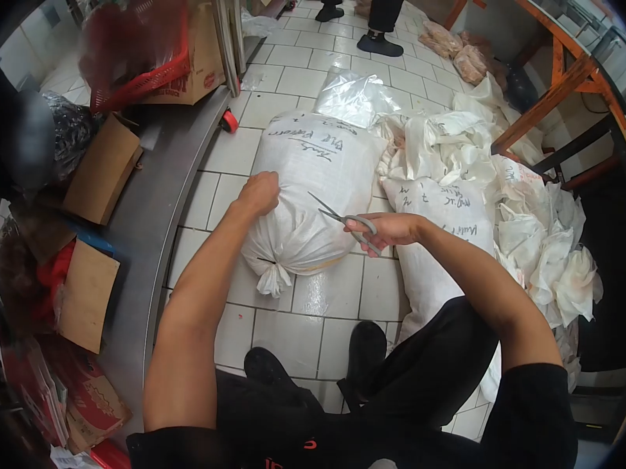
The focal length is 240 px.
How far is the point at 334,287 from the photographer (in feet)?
2.386

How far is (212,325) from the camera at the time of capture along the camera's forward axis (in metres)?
0.277

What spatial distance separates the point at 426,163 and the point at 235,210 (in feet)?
1.928

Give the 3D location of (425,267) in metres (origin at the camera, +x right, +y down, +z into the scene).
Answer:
(0.310, 0.092, 0.613)

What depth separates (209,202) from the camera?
2.437 ft

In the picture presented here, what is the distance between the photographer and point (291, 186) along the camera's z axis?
565mm

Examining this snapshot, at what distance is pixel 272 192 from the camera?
1.512ft

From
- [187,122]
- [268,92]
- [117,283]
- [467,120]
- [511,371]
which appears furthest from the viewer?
[268,92]

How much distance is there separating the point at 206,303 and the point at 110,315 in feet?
1.680

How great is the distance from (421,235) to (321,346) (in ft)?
1.544

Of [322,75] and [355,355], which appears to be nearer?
[355,355]

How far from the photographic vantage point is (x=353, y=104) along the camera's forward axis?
86.9cm

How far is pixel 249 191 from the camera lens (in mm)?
434

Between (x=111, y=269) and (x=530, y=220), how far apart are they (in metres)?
1.283

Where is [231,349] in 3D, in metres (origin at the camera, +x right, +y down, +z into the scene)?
(-0.250, 0.356, 0.652)

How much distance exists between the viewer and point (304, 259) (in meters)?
0.568

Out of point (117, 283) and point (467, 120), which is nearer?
point (117, 283)

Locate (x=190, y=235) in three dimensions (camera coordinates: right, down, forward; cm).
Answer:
(-39.7, 0.4, 71.1)

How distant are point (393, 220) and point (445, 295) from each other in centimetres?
33.5

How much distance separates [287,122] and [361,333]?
67.0 cm

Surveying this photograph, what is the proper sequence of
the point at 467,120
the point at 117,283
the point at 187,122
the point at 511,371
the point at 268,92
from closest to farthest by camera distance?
the point at 511,371, the point at 117,283, the point at 187,122, the point at 467,120, the point at 268,92

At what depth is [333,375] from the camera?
2.156 ft

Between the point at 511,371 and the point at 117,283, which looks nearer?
the point at 511,371
